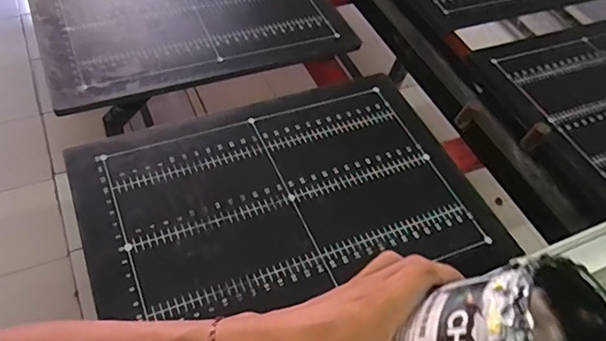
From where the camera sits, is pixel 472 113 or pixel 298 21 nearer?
pixel 472 113

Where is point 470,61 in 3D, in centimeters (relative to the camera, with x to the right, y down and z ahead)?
(31.8, -21.2, 98.5)

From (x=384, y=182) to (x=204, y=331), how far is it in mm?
504

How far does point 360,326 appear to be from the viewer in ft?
1.080

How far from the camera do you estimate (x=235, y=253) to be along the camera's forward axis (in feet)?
2.185

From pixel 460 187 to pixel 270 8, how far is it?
501 millimetres

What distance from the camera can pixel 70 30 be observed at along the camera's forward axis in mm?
858

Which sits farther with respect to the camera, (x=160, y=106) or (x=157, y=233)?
(x=160, y=106)

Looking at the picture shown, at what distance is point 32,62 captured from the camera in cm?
175.2

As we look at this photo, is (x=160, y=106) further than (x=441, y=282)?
Yes

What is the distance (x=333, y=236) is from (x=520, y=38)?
26.00 inches

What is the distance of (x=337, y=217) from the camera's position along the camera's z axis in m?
0.749

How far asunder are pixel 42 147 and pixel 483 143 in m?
1.453

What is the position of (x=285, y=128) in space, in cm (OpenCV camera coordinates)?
(-3.1, -7.1, 82.1)

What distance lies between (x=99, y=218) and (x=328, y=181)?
34.9 cm

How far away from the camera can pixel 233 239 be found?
688mm

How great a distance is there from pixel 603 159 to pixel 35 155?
1.610 m

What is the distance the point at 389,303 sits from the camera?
1.109 ft

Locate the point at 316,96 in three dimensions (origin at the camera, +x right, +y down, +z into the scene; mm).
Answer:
(22, -132, 868)

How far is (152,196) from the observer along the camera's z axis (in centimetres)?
71.9

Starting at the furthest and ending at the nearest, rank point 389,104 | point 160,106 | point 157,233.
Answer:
point 160,106, point 389,104, point 157,233

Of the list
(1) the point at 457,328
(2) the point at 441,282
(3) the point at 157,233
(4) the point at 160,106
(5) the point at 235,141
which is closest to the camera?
(1) the point at 457,328

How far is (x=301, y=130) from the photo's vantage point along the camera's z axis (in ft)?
2.702
